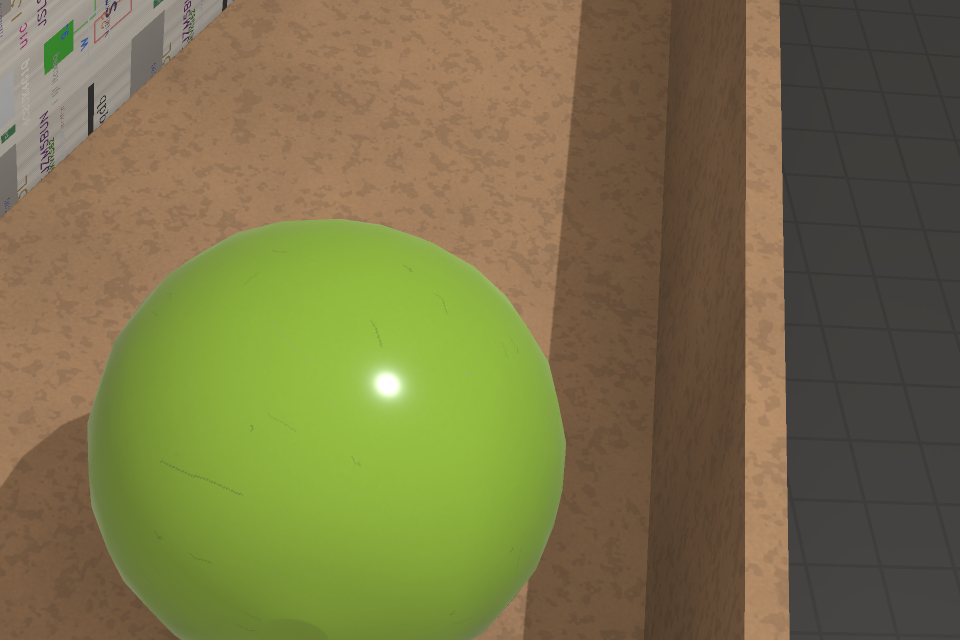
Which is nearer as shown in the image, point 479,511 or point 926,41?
point 479,511

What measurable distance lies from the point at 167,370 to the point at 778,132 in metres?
0.12

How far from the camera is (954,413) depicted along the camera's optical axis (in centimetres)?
40.7

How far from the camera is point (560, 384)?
39.1 cm

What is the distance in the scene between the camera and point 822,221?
439mm

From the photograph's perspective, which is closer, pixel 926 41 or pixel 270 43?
pixel 270 43

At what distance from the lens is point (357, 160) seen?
0.42 metres

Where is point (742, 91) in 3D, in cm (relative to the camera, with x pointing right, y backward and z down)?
(4.9, -35.3, -4.3)

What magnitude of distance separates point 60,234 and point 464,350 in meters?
0.14

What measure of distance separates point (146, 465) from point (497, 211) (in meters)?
0.15

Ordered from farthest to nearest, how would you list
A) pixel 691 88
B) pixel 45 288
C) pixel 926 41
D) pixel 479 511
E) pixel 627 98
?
pixel 926 41 → pixel 627 98 → pixel 691 88 → pixel 45 288 → pixel 479 511

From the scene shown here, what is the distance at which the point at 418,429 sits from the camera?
28.5 centimetres

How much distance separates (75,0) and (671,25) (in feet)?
0.52

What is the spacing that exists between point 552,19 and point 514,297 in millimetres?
94

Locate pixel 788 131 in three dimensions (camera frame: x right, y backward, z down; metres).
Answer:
(0.075, -0.458, -0.046)

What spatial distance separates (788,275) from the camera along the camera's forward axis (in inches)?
16.78

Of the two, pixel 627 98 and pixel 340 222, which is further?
pixel 627 98

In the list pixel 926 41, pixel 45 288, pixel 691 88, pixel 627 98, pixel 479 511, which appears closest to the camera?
pixel 479 511

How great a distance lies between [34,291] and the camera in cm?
38.4

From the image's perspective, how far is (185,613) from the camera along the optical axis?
0.30 m

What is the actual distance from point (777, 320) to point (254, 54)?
17.5 cm

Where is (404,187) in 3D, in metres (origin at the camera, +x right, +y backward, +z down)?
(-0.017, -0.421, -0.030)

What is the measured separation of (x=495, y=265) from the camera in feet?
1.34
